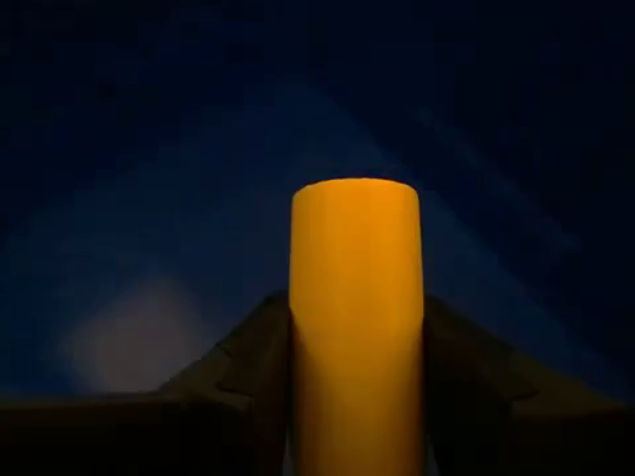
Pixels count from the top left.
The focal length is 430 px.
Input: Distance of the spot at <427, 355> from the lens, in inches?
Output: Roughly 3.4 in.
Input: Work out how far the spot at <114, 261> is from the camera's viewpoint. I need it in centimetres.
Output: Roughly 28.7 cm.
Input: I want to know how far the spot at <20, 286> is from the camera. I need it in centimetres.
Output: The camera is 27.8 cm from the spot at <20, 286>.
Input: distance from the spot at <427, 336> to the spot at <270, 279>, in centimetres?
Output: That's roughly 19.8 cm.
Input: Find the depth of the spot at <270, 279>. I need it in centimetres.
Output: Its depth is about 27.8 cm.
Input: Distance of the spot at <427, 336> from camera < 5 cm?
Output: No.
